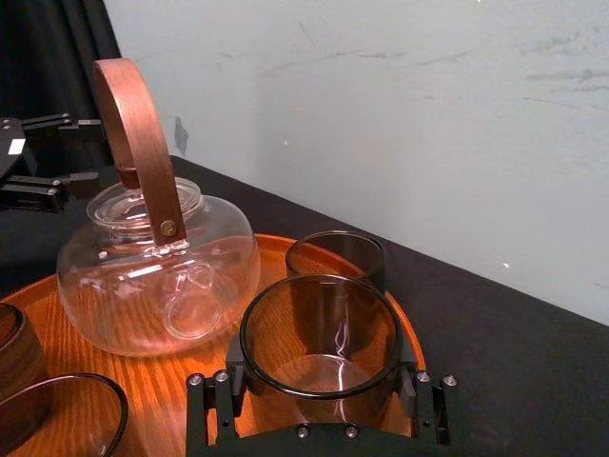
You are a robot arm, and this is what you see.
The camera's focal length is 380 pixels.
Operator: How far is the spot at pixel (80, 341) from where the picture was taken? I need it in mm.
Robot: 288 mm
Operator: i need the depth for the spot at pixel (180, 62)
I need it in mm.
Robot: 667 mm
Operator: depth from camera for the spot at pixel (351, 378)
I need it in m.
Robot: 0.193 m
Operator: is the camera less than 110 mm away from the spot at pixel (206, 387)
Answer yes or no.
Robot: no
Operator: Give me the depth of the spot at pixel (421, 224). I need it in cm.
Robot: 37.7 cm
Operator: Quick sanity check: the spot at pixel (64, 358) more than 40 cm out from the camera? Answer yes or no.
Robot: no
